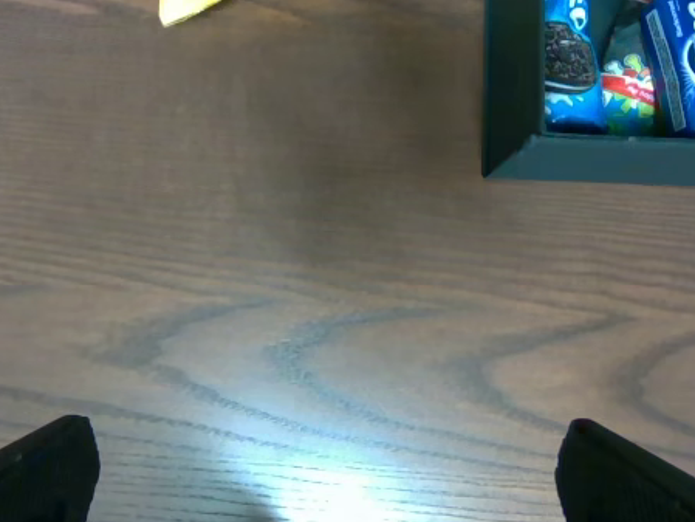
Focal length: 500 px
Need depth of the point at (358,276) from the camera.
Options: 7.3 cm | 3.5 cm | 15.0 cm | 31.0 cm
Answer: 31.0 cm
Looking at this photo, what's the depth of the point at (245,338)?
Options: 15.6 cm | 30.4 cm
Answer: 30.4 cm
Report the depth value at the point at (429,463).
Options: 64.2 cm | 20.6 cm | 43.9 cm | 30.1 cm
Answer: 30.1 cm
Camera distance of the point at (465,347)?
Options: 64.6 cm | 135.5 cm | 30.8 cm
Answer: 30.8 cm
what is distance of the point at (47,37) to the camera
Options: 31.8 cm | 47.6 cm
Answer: 31.8 cm
